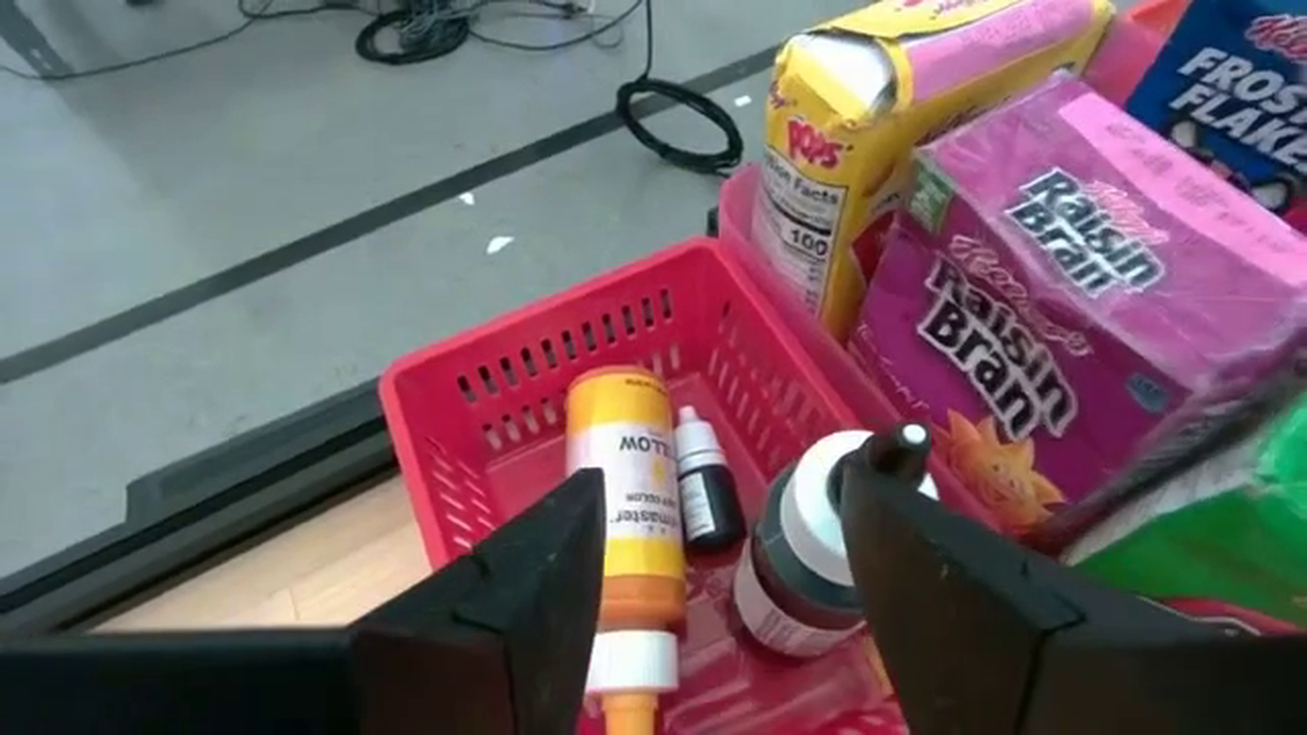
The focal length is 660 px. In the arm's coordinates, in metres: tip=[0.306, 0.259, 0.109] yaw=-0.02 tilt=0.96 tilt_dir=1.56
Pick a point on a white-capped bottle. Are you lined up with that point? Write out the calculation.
White-capped bottle: at (801, 540)
Going straight down, the gripper lands at: (700, 639)
Gap right in the picture ≈ 0.015 m
Gap up in the picture ≈ -0.003 m
Picture right, in the arm's axes = (cos(yaw), sin(yaw)) = (cos(-0.02), sin(-0.02)) = (1.000, -0.020)
Picture up, in the arm's axes = (-sin(yaw), cos(yaw)) = (0.020, 1.000)
Move = gap right × picture right + gap up × picture up = 0.015 × (1.000, -0.020) + (-0.003) × (0.020, 1.000) = (0.015, -0.003) m
Goal = tip + move = (0.306, 0.259) + (0.015, -0.003) = (0.321, 0.256) m
Length of the move = √(0.015² + (-0.003)²) = 0.015 m
Lined up (within 0.02 m)? 0.015 < 0.02, so yes
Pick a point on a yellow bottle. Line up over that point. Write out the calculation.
Yellow bottle: at (627, 513)
Going straight down, the gripper lands at: (700, 639)
Gap right in the picture ≈ -0.021 m
Gap up in the picture ≈ 0.027 m
Picture right, in the arm's axes = (cos(yaw), sin(yaw)) = (cos(-0.02), sin(-0.02)) = (1.000, -0.020)
Picture up, in the arm's axes = (-sin(yaw), cos(yaw)) = (0.020, 1.000)
Move = gap right × picture right + gap up × picture up = -0.021 × (1.000, -0.020) + 0.027 × (0.020, 1.000) = (-0.020, 0.027) m
Goal = tip + move = (0.306, 0.259) + (-0.020, 0.027) = (0.286, 0.286) m
Length of the move = √((-0.020)² + 0.027²) = 0.034 m
Lined up before the move (within 0.02 m)? 0.034 ≥ 0.02, so no
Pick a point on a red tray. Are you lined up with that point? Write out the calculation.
Red tray: at (536, 362)
Going straight down, the gripper lands at: (700, 639)
Gap right in the picture ≈ -0.050 m
Gap up in the picture ≈ 0.074 m
Picture right, in the arm's axes = (cos(yaw), sin(yaw)) = (cos(-0.02), sin(-0.02)) = (1.000, -0.020)
Picture up, in the arm's axes = (-sin(yaw), cos(yaw)) = (0.020, 1.000)
Move = gap right × picture right + gap up × picture up = -0.050 × (1.000, -0.020) + 0.074 × (0.020, 1.000) = (-0.049, 0.075) m
Goal = tip + move = (0.306, 0.259) + (-0.049, 0.075) = (0.257, 0.334) m
Length of the move = √((-0.049)² + 0.075²) = 0.090 m
Lined up (within 0.02 m)? 0.090 ≥ 0.02, so no
